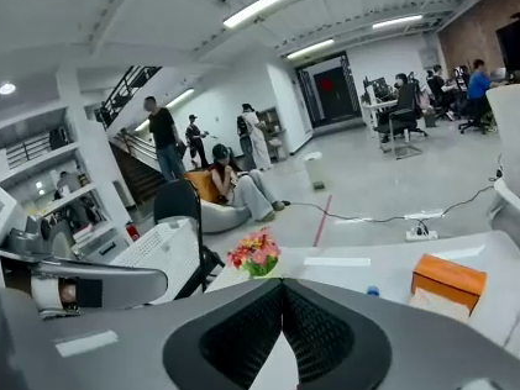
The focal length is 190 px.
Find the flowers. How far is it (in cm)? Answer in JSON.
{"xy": [255, 253], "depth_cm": 45.5}
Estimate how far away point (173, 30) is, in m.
2.12
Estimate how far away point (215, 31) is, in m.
2.63
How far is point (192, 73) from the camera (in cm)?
400.0
